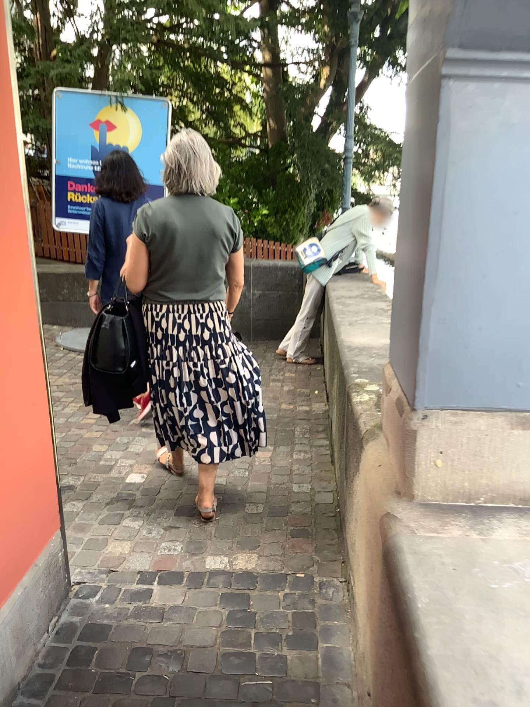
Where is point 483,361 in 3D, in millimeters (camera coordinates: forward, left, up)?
(1308, -487, -36)

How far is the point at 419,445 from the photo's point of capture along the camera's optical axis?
1.37 metres

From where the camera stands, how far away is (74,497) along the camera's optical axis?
281cm

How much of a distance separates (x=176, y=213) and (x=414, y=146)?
3.74 feet

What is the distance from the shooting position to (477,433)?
4.32 ft

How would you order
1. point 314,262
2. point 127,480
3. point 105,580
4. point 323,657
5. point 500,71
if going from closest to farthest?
1. point 500,71
2. point 323,657
3. point 105,580
4. point 127,480
5. point 314,262

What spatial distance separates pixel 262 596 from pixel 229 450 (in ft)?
2.21

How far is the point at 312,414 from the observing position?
13.0 ft

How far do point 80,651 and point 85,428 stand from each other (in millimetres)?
1919

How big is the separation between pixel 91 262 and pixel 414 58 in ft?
8.72

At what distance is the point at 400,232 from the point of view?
1.60 meters

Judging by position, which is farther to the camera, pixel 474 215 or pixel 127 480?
pixel 127 480

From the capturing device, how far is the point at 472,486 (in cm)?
139

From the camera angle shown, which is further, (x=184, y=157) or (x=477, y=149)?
(x=184, y=157)

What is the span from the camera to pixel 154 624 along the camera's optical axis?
1.96 metres

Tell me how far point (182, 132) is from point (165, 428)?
1258 mm

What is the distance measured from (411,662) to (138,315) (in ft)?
6.01

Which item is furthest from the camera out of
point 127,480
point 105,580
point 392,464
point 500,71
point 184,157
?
point 127,480

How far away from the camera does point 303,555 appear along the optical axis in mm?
2355

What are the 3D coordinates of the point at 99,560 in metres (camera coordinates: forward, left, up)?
(2.30, 0.64, -0.84)

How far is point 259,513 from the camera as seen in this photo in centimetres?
269

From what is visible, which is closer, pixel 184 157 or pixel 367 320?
pixel 184 157

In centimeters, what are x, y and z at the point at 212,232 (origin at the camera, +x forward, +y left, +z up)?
(245, 21, 47)
